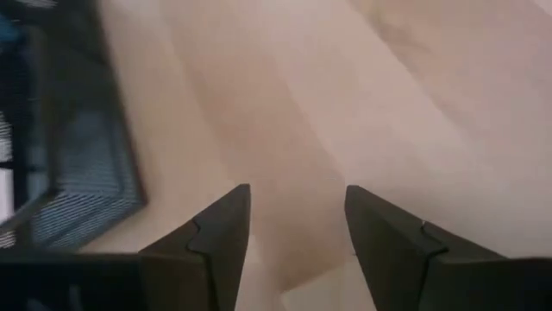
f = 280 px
<question>What's the distance to the point at (185,217) from the camera position?
A. 0.14 m
B. 0.06 m</question>
<answer>A</answer>
<question>Which object has the greater depth, the point at (481,226) or the point at (241,123)?
A. the point at (481,226)
B. the point at (241,123)</question>
<answer>B</answer>
<question>How far back from the lens is the point at (335,128)?
A. 0.03 m
B. 0.06 m
C. 0.12 m
D. 0.25 m</question>
<answer>C</answer>
<question>Give me the depth of the point at (64,221).
A. 0.42 m
B. 0.17 m
C. 0.26 m
D. 0.11 m</question>
<answer>B</answer>
<question>What is the distance between the camera and the point at (394,117)?
A. 0.38 m
B. 0.71 m
C. 0.11 m
D. 0.21 m</question>
<answer>C</answer>
<question>How far into the scene is the point at (401,169), counting from the camera?
A. 0.11 m
B. 0.18 m
C. 0.48 m
D. 0.29 m</question>
<answer>A</answer>
<question>Straight-line distance, the point at (335,128) to the point at (185,217)?
A. 0.04 m
B. 0.18 m
C. 0.09 m
D. 0.37 m</question>
<answer>C</answer>
